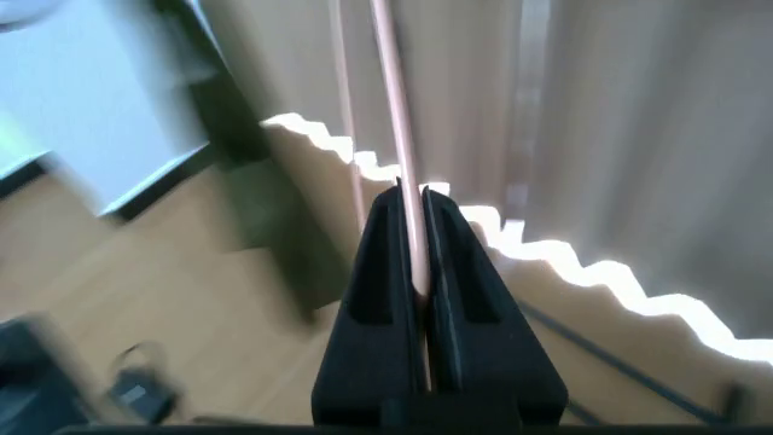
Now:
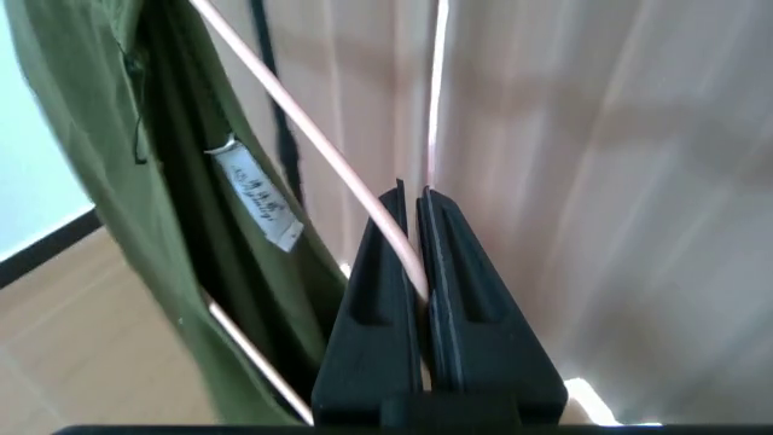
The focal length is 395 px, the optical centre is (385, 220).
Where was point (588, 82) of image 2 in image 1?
out of view
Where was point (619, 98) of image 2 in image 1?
out of view
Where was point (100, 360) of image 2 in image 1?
[232, 261]
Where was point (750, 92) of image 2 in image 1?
out of view
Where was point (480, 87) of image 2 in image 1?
out of view
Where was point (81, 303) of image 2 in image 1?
[213, 217]
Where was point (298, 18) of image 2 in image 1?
out of view
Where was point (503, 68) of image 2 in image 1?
out of view
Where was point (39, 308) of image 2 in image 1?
[182, 220]
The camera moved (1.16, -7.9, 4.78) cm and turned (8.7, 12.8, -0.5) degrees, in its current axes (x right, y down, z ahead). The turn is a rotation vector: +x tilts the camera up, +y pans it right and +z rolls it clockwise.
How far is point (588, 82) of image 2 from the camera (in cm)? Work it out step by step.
Match in image 1: out of view, so can't triangulate
Depth by eye ~ 55.6 cm
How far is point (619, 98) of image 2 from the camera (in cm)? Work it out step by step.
Match in image 1: out of view, so can't triangulate
Depth by eye ~ 54.8 cm
